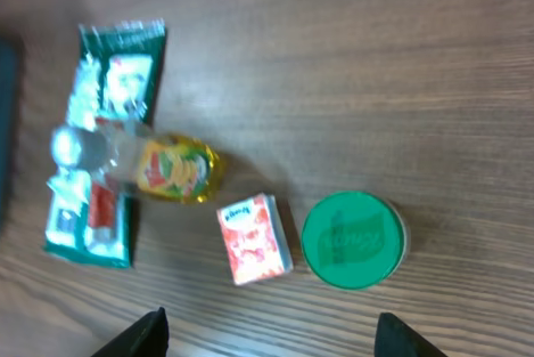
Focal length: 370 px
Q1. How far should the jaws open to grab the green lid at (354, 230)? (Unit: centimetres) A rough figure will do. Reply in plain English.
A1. The green lid at (354, 230) is approximately 6 cm in width.

